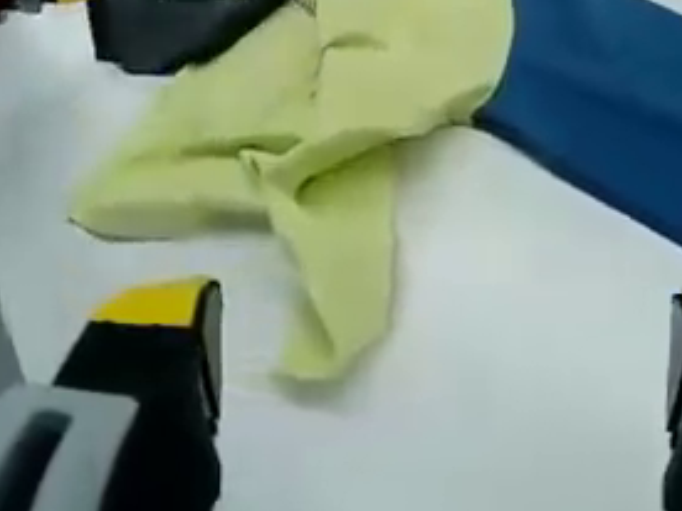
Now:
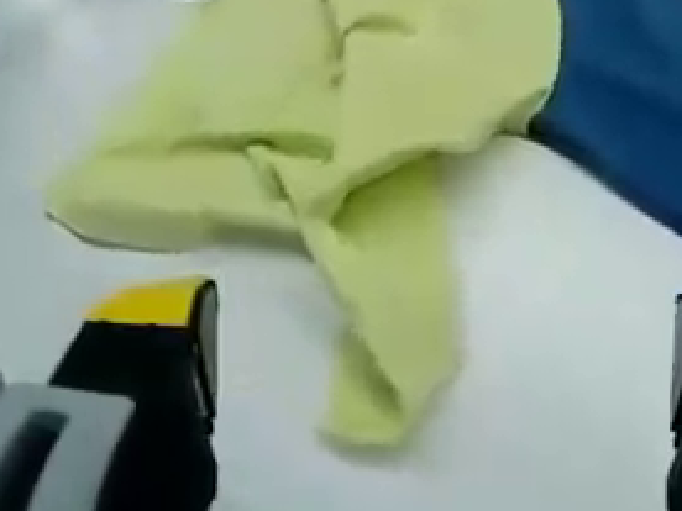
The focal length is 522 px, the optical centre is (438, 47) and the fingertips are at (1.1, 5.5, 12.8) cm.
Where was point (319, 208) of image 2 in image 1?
[280, 179]
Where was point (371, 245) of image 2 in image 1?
[325, 214]
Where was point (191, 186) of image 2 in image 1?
[190, 185]
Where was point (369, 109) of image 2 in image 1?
[335, 108]
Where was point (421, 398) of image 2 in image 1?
[355, 347]
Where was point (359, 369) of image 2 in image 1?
[310, 322]
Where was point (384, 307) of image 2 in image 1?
[329, 268]
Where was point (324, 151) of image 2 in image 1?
[296, 144]
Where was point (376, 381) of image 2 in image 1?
[320, 330]
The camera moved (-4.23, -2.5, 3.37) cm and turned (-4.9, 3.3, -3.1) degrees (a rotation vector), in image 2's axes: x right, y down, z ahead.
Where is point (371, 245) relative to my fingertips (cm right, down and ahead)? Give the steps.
Same point in image 1: (325, 214)
Lens distortion: small
Corrected for the turn = (325, 214) rotated by (4.9, -3.3, 3.1) degrees = (288, 161)
Disparity in y = 161 − 245 = -84 px
Pixels from centre = 161 − 47 = 114 px
Depth = (focal length × move down − pixels from centre × move ahead) / disparity = (522 × (-2.5) − 114 × 3.37) / (-84) = (-1305 − 384.18) / (-84) = -1689.18 / (-84) = 20.1 cm
Right of the camera ≈ -2.7 cm
Down from the camera ≈ 8.1 cm
From the fingertips = (right, down, depth) − fingertips = (-2.7, 8.1, 20.1) − (1.1, 5.5, 12.8) = (-3.8, 2.6, 7.3) cm
Between the fingers? no
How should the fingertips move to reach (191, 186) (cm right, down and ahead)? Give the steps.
Same point in image 1: (190, 185)
Lens distortion: significant, but it mostly cancels in the depth
Corrected for the turn = (190, 185) rotated by (4.9, -3.3, 3.1) degrees = (151, 127)
Disparity in y = 127 − 186 = -59 px
Pixels from centre = 127 − 47 = 80 px
Depth = (focal length × move down − pixels from centre × move ahead) / disparity = (522 × (-2.5) − 80 × 3.37) / (-59) = (-1305 − 269.6) / (-59) = -1574.6 / (-59) = 26.7 cm
Right of the camera ≈ -14.1 cm
Down from the camera ≈ 7.9 cm
From the fingertips = (right, down, depth) − fingertips = (-14.1, 7.9, 26.7) − (1.1, 5.5, 12.8) = (-15.2, 2.4, 13.9) cm
Between the fingers? no
